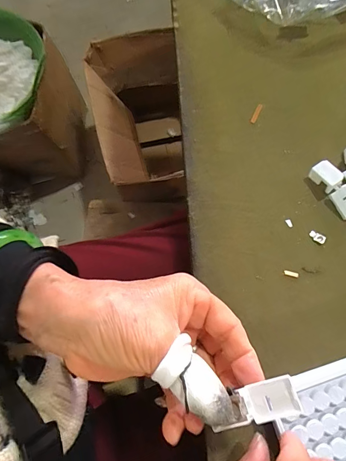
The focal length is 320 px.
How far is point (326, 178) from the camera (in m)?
0.280
